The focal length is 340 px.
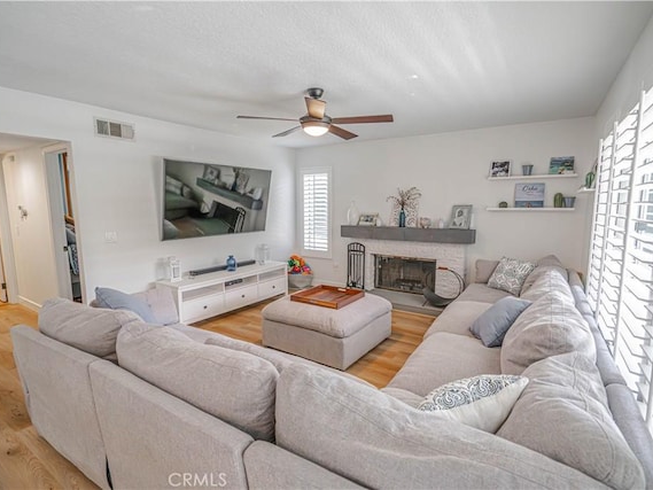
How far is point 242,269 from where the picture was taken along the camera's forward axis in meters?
4.85

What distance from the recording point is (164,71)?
2.55 meters

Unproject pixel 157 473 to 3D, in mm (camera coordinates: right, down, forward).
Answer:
(-646, 874, 1303)

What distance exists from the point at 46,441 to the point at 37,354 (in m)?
0.70

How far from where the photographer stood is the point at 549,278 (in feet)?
8.89

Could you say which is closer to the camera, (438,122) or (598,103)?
(598,103)

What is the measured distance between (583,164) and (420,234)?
79.9 inches

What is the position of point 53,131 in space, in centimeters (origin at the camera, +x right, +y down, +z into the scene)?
(-257, -107, 322)

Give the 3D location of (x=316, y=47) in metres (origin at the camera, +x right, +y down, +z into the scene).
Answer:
(-0.06, -1.25, 2.14)

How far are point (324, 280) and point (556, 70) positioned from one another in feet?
14.4

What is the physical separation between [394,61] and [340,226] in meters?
3.49

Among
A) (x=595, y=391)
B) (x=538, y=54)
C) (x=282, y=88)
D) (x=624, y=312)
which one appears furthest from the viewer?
(x=282, y=88)

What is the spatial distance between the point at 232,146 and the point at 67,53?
2.72 m

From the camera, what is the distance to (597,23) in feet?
6.07

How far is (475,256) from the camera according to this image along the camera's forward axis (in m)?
4.63

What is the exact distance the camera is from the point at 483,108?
349 centimetres

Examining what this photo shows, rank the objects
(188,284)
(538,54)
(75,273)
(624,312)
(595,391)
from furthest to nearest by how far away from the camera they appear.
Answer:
(75,273), (188,284), (538,54), (624,312), (595,391)

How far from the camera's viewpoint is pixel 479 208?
4.54 meters

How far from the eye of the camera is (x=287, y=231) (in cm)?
608

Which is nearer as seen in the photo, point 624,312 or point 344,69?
point 624,312

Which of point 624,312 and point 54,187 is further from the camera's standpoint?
point 54,187

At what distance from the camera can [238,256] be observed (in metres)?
5.25

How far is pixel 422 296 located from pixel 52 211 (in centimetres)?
496
